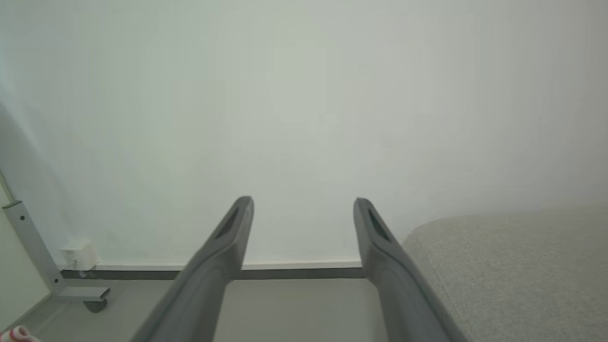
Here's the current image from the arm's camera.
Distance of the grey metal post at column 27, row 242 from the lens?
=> approx. 68.7 cm
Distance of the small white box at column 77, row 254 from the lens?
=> approx. 82.9 cm
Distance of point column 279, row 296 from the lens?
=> approx. 74.8 cm
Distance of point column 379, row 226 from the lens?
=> approx. 9.0 cm
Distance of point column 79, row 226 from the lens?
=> approx. 84.6 cm
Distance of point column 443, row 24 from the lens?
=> approx. 54.4 cm
